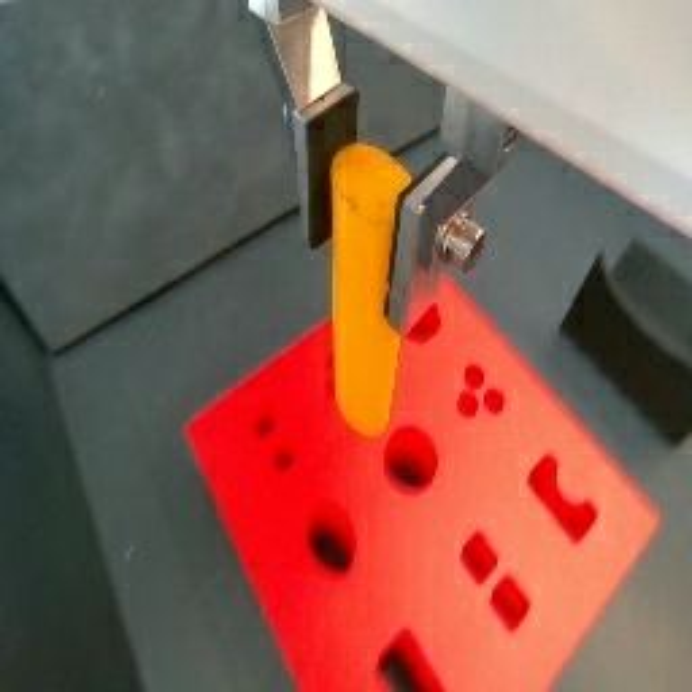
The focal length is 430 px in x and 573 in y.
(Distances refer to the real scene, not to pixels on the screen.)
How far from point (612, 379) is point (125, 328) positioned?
44.9cm

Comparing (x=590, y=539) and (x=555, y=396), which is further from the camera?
(x=555, y=396)

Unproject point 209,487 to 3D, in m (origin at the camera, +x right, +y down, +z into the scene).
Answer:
(-0.100, 0.081, 0.329)

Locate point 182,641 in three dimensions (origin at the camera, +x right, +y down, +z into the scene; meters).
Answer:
(-0.104, 0.147, 0.280)

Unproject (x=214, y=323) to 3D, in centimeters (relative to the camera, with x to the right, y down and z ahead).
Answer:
(-11.7, -1.8, 40.1)

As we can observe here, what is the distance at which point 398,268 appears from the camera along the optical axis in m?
0.121

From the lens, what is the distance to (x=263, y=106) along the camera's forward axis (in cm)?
43.6

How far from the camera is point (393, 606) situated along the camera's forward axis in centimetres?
24.7

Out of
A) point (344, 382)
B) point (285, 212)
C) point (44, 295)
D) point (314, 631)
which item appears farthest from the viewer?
point (285, 212)

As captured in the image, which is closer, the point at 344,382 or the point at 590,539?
the point at 344,382

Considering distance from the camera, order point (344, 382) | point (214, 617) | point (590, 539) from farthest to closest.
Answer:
point (214, 617) → point (590, 539) → point (344, 382)

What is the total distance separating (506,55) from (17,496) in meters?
0.312

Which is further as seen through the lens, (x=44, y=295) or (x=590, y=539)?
(x=44, y=295)

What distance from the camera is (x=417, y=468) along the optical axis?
1.045ft

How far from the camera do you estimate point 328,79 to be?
0.426 feet

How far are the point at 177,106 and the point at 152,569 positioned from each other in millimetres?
308

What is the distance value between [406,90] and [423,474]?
1.142 ft

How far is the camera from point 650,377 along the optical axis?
1.144 ft

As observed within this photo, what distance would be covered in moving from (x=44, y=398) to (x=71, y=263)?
0.094 metres

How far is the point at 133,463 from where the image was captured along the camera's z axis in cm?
33.6

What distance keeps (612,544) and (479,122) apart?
0.254 m

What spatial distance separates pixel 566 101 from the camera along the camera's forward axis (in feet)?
0.212

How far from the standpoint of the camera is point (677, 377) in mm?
329
